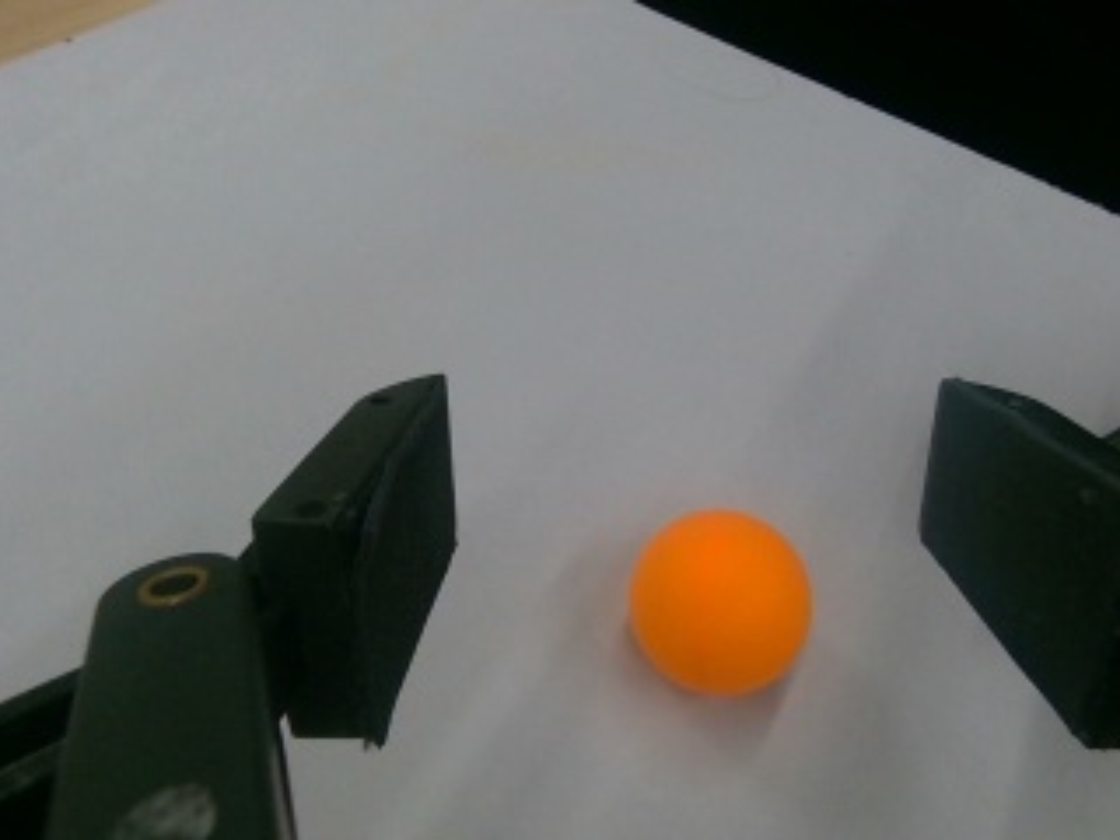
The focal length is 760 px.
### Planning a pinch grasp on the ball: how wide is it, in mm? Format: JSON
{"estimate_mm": 38}

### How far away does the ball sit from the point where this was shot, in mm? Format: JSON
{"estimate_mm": 153}

